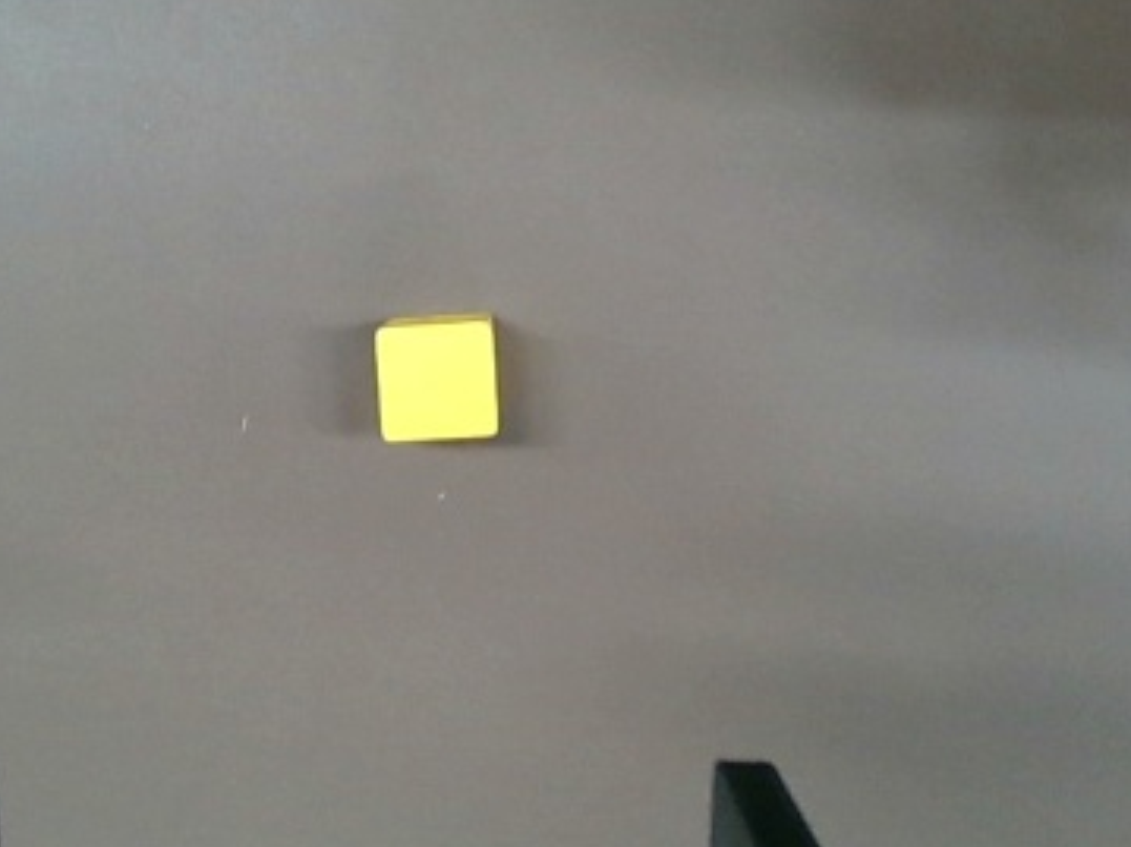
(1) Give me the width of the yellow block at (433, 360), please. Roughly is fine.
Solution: The yellow block at (433, 360): about 5 cm.
